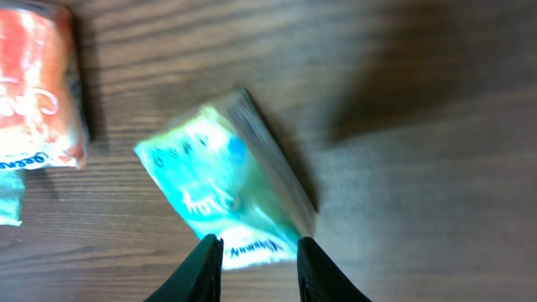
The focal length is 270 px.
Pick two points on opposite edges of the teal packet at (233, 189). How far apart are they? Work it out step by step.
True span: about 4.9 cm
Edges: (183, 219), (285, 160)
Span in the image = sqrt((285 - 183)^2 + (219 - 160)^2) = 118 px
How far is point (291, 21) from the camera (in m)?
0.094
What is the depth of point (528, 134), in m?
0.089
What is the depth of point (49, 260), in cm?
25.6
